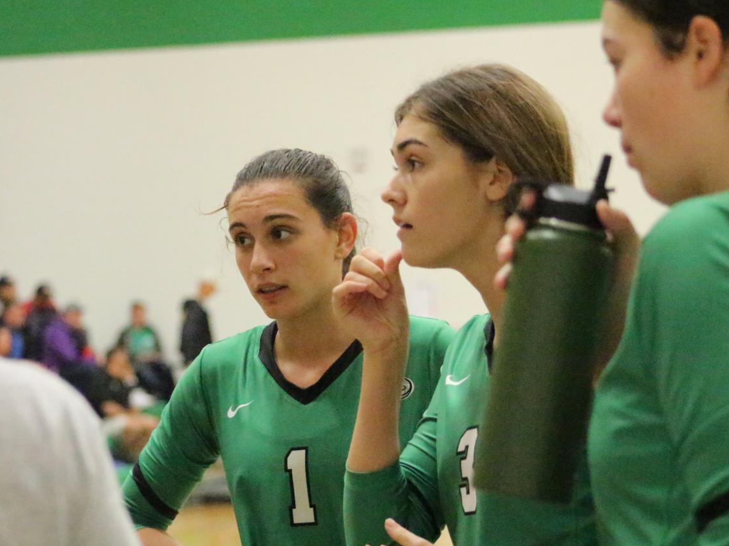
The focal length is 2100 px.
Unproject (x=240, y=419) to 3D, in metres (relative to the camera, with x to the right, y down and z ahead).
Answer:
(-0.24, 0.29, 4.12)

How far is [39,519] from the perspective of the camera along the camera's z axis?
5.90ft

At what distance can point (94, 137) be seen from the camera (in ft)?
67.9

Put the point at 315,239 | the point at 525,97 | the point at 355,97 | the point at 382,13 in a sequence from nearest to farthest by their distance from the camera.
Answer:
the point at 525,97, the point at 315,239, the point at 382,13, the point at 355,97

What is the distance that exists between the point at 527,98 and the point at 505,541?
0.76m

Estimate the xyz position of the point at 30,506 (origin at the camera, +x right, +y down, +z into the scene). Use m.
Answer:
(-0.29, 0.20, 1.79)

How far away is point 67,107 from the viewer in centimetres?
2056

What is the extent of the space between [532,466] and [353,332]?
134cm

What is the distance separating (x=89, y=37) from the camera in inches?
510

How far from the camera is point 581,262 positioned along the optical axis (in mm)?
2058

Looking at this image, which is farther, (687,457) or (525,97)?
(525,97)

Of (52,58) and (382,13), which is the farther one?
(52,58)

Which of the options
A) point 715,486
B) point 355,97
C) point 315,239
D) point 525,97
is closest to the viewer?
point 715,486

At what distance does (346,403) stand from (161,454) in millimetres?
481

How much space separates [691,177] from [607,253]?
0.12m

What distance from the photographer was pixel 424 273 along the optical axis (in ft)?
56.6

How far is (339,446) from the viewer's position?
394 cm

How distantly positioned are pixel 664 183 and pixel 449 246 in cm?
126

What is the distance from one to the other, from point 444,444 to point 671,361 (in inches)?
59.9

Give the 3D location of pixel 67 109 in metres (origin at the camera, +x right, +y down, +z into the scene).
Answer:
(-2.91, -1.61, 20.59)

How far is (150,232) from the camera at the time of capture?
67.0 ft

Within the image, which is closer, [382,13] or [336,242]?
[336,242]

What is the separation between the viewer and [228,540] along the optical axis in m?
12.7
